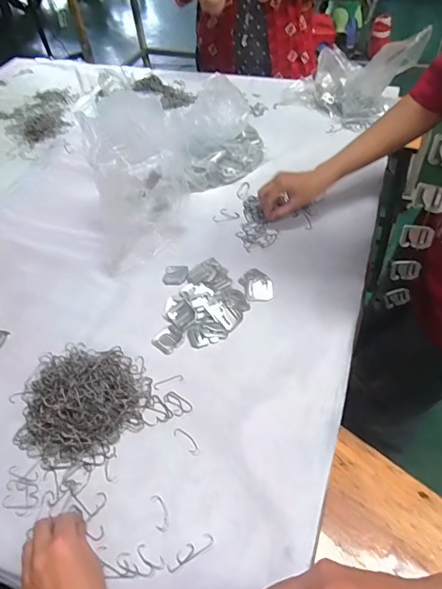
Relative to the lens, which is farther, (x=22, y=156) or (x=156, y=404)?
(x=22, y=156)

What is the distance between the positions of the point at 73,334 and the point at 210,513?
13.73 inches

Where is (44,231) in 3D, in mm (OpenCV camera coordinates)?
(-356, -127, 846)

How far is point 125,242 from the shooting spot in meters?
0.775

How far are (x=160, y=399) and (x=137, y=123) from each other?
1.746ft

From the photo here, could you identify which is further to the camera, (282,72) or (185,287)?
(282,72)

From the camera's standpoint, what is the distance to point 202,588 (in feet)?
1.435

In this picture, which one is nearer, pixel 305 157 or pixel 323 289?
pixel 323 289

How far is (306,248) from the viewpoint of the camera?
75.0 cm

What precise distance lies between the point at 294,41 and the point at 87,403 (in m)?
1.268

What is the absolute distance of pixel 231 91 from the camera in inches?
33.54

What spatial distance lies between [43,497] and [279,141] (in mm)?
877

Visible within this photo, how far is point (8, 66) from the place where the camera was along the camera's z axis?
4.978 ft

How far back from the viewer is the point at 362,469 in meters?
0.661

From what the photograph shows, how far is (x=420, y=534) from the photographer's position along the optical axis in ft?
1.971

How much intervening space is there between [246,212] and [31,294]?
1.390 feet

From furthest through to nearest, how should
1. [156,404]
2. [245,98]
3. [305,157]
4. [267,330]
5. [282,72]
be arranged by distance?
1. [282,72]
2. [245,98]
3. [305,157]
4. [267,330]
5. [156,404]

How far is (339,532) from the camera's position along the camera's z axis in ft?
1.990

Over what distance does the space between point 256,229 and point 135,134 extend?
0.956 ft

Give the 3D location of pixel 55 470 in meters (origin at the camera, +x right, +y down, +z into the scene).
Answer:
(-0.207, 0.221, 0.527)

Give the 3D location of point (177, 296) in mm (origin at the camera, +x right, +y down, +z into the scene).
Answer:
(-72, 3, 689)

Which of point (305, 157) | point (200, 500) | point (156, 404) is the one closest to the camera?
point (200, 500)

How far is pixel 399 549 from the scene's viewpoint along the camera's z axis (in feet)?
1.941
